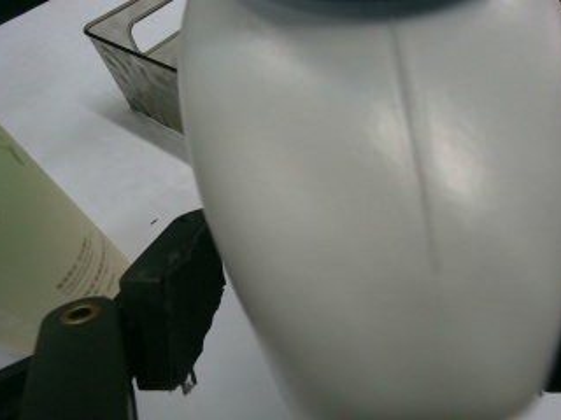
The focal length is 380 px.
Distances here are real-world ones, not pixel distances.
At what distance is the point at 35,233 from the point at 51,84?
0.292 metres

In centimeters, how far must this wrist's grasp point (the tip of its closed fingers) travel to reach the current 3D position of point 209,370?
14.8

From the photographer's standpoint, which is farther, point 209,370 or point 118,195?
point 118,195

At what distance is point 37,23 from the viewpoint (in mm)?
477

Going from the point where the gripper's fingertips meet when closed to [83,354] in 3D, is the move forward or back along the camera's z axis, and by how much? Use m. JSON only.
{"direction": "back", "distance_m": 0.054}

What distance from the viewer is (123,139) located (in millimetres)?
340

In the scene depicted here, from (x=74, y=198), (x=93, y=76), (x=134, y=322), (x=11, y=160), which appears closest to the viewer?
(x=134, y=322)

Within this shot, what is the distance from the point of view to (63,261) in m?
0.191

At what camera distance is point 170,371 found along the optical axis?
0.231 feet

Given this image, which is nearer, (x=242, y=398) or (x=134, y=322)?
(x=134, y=322)

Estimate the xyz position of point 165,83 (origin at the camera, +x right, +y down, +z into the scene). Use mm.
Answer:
(-81, -90, 277)

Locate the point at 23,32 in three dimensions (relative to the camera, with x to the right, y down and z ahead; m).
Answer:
(-0.301, -0.210, 0.469)

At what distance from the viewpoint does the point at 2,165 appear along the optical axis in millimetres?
156

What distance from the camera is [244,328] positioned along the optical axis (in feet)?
0.754

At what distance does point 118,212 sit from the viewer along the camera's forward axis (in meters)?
0.293

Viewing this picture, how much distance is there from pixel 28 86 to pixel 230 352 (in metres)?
0.355

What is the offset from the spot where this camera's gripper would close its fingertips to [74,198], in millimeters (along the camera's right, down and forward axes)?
(-176, -15, 196)

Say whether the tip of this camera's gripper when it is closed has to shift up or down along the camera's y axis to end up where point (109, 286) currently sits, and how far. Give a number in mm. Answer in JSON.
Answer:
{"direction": "down", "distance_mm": 37}

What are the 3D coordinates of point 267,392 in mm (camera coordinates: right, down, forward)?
(-7, 100, 208)

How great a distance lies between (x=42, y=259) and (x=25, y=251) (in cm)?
1.1

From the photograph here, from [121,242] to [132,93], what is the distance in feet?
0.444

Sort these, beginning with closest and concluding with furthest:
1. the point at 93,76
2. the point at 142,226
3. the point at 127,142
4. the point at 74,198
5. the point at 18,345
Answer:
the point at 18,345 → the point at 142,226 → the point at 74,198 → the point at 127,142 → the point at 93,76

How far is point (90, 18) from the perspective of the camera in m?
0.473

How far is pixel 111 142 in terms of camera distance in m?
0.339

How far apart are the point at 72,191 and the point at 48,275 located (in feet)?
0.475

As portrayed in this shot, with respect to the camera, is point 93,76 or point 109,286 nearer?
point 109,286
